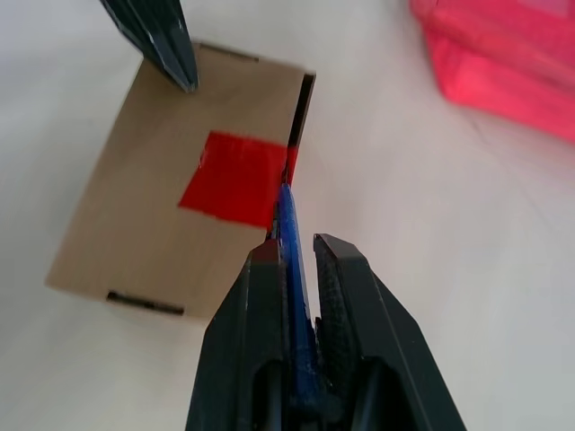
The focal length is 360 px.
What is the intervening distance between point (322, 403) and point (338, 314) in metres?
0.01

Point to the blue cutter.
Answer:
(292, 260)

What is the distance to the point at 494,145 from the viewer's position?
0.28m

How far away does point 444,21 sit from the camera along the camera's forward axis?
0.911 feet

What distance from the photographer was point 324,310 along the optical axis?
7.5cm

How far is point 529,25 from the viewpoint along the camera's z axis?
0.966 ft

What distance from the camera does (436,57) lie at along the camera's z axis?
11.31 inches

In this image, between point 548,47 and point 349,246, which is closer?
point 349,246

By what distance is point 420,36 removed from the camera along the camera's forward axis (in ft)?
1.01

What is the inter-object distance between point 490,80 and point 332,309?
0.29m

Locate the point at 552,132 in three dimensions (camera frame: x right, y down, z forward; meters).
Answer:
(0.224, -0.068, 0.290)

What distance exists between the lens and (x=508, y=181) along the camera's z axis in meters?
0.27

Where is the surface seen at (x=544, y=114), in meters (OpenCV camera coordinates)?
(0.212, -0.081, 0.284)

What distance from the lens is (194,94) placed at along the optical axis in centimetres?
17.3

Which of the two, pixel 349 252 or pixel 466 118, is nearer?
pixel 349 252

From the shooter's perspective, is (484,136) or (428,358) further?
(484,136)

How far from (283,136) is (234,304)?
0.12m

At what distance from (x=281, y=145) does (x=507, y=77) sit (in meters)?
0.22
